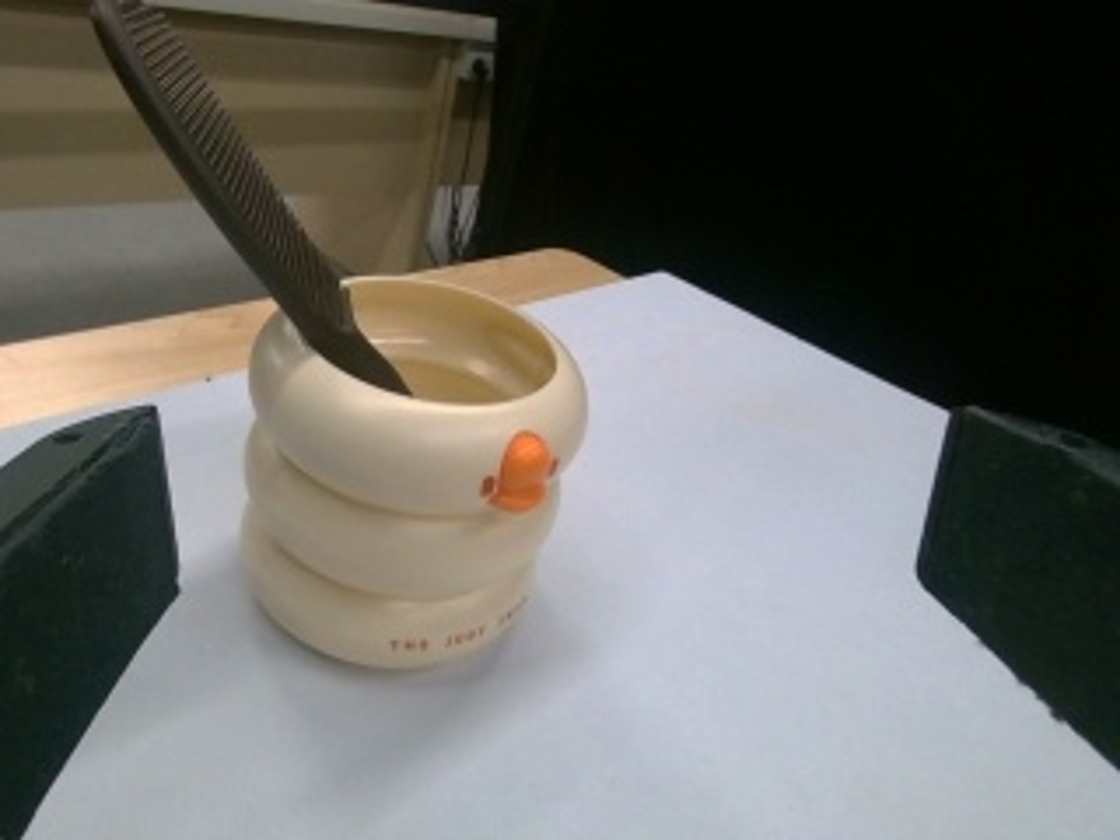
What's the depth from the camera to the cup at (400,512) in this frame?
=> 8.2 inches
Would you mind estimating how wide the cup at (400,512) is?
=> 3.7 inches
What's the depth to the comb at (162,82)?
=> 6.8 inches
